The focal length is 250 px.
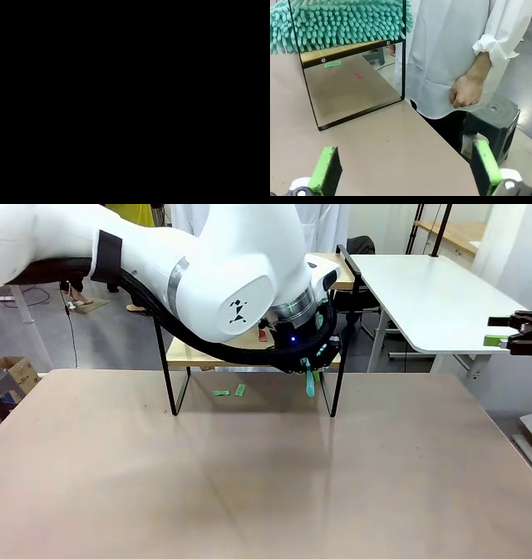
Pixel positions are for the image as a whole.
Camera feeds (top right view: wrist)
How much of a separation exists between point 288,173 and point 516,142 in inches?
58.13

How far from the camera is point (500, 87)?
79.12 inches

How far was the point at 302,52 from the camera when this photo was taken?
0.42 meters

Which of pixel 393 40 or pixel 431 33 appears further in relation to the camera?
pixel 431 33

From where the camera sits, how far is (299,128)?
49.6 centimetres

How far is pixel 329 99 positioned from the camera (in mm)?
574

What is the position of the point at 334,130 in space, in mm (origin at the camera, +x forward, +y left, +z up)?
(495, 137, -68)

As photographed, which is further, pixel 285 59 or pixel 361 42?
pixel 285 59

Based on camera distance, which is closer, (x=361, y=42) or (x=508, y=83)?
(x=361, y=42)

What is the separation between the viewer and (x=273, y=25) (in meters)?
0.38

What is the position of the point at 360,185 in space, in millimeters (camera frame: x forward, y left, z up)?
(398, 68, -148)

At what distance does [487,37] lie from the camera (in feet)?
1.80

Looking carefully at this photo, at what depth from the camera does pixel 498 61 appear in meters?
0.57

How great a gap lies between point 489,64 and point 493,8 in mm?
139

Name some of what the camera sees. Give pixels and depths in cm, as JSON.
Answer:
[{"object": "duster", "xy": [340, 20], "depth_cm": 42.4}]

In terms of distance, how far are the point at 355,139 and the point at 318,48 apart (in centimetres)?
18.9

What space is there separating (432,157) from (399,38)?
23.7 centimetres

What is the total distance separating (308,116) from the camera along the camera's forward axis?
1.728ft
